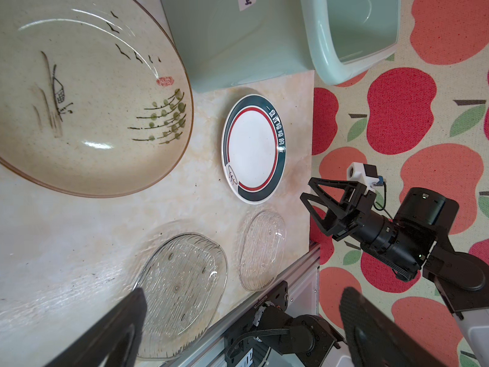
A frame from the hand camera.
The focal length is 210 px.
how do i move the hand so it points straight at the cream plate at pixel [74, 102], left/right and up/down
15.4 centimetres left / 6.2 centimetres up
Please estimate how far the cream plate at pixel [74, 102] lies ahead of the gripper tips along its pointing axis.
~14.0 centimetres
